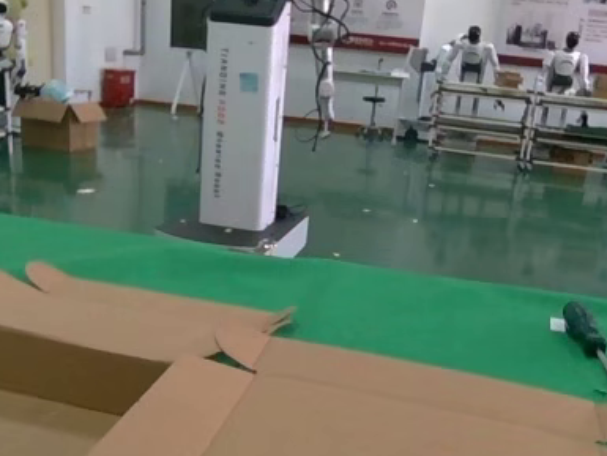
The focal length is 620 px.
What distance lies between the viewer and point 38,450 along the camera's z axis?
1.356 feet

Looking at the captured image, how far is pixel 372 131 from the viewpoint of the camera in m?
6.720

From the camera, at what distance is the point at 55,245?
81.3 cm

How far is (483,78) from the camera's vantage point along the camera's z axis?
6.303 metres

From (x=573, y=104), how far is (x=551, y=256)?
9.461 feet

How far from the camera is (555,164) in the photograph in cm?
609.1

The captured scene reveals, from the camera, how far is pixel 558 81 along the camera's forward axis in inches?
240.61

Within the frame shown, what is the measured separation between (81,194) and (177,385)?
12.988 feet

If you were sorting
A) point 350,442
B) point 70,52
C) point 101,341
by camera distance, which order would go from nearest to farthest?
1. point 350,442
2. point 101,341
3. point 70,52

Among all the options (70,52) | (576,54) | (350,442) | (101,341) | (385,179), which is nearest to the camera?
(350,442)

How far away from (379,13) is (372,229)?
11.772 feet

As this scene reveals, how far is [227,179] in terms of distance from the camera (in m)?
2.629

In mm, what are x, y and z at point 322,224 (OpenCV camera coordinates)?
(122, -18, 3852)

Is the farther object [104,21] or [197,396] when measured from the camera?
[104,21]

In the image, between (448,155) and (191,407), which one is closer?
(191,407)

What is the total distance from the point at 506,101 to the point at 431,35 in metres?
1.082

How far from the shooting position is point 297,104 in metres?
6.293

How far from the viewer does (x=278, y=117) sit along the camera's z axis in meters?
2.662

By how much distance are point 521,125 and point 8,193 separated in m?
4.651

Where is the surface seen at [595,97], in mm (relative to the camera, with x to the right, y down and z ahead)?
(2888, -1298, 5959)

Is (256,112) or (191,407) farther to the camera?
(256,112)

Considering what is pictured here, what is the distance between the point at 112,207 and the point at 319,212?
1296 millimetres

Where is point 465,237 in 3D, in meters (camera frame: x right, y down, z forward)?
(1.026, 0.060, 3.847)
